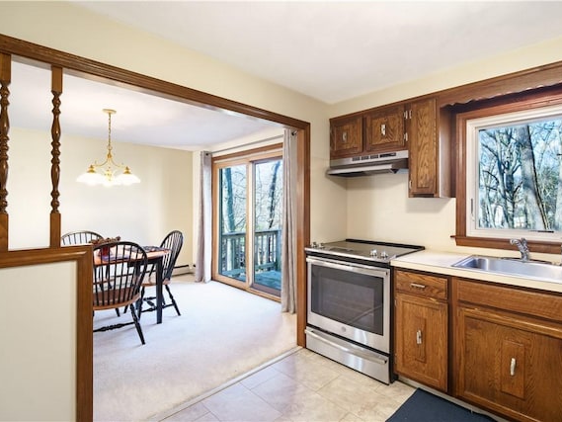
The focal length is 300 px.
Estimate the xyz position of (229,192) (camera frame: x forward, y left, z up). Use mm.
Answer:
(5341, 913, 335)

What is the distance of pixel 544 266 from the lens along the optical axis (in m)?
2.01

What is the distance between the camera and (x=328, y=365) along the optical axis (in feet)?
8.50

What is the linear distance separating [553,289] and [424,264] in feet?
2.30

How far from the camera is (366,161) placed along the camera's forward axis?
277 centimetres

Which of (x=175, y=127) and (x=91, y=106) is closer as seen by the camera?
(x=91, y=106)

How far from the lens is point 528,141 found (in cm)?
228

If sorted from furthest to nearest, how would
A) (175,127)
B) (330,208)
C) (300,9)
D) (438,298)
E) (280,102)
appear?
(175,127)
(330,208)
(280,102)
(438,298)
(300,9)

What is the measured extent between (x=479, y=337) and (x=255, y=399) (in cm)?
158

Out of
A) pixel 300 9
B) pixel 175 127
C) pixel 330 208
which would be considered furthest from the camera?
pixel 175 127

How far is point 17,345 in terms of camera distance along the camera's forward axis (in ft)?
4.95

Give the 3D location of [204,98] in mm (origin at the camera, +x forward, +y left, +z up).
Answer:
(2170, 549, 816)

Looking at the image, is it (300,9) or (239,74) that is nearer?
(300,9)

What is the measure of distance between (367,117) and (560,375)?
7.62 ft

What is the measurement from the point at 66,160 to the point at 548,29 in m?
5.62

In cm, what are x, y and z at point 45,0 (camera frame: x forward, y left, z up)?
(157, 121, 109)

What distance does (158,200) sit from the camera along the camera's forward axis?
18.0ft

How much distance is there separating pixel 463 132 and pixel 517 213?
2.60 feet

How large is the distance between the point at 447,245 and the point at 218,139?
144 inches

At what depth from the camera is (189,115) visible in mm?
3510

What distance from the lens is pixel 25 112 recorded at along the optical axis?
11.4ft

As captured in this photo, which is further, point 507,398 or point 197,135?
point 197,135

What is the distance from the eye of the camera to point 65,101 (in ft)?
10.2
